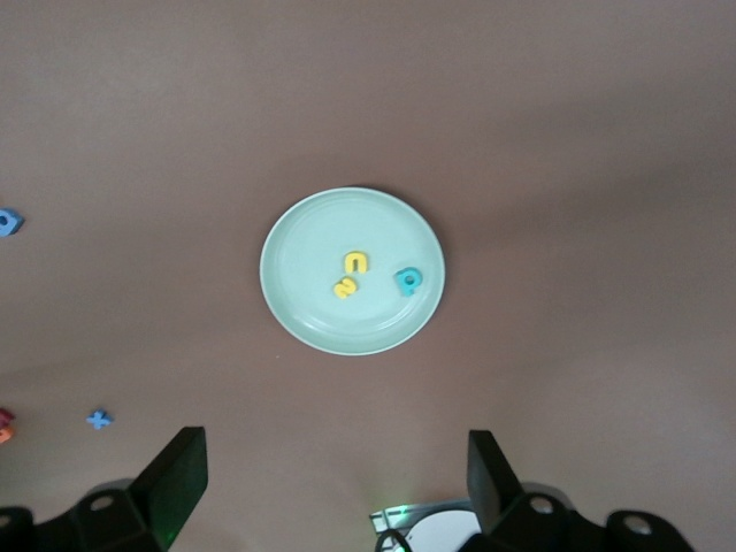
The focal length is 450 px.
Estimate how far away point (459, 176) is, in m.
0.458
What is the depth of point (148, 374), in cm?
57.1
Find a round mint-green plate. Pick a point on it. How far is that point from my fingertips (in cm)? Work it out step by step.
Where the fingertips would meet: at (341, 439), depth ~ 16.4 cm
Round mint-green plate: at (336, 223), depth ~ 47.6 cm
Forward = object depth - fingertip depth = 47.6 - 16.4 = 31.2 cm
Right of the fingertips ~ -2.6 cm
Down from the fingertips ~ -11.8 cm
Total distance = sqrt(forward**2 + right**2 + down**2) = sqrt(31.2**2 + (-2.6)**2 + (-11.8)**2) = 33.5 cm
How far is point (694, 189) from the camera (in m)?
0.458
